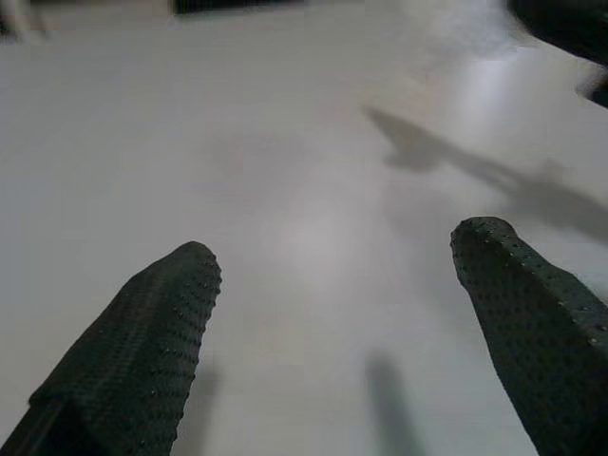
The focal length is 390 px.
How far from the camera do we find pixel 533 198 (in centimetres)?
25.3

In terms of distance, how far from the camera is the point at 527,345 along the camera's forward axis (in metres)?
0.07

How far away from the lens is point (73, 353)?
6.1cm

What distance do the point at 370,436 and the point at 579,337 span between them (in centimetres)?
9.5

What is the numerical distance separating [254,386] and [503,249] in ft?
0.34

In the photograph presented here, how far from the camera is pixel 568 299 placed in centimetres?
6.5

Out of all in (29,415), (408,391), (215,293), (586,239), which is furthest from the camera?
(586,239)

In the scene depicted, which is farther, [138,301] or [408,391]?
[408,391]

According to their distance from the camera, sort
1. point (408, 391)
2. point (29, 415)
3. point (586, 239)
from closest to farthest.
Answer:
1. point (29, 415)
2. point (408, 391)
3. point (586, 239)

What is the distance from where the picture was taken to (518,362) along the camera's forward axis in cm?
7.3

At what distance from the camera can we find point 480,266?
0.09 meters

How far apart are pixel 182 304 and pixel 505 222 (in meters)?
0.08

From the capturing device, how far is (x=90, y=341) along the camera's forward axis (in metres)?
0.06

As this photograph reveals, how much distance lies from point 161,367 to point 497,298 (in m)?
0.07

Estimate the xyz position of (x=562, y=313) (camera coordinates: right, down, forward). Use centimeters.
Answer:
(4.2, 1.4, 6.4)

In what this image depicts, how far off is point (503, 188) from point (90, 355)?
264mm

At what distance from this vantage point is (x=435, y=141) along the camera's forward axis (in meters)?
0.31

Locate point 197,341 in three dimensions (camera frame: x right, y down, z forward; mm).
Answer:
(-25, 25, 85)

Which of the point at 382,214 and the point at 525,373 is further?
the point at 382,214

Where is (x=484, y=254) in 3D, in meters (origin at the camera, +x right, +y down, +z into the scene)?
(0.040, 0.006, 0.087)

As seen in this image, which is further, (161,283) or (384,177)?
(384,177)

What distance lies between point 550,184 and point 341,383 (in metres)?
0.21

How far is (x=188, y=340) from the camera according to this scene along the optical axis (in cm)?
8.0
